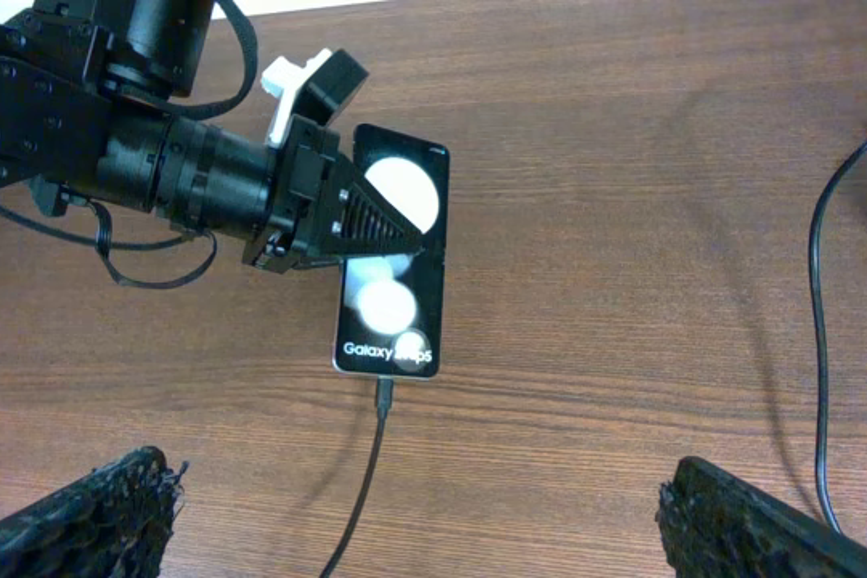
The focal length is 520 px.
<question>Fingertips to the phone: how far?</question>
<answer>242 millimetres.</answer>
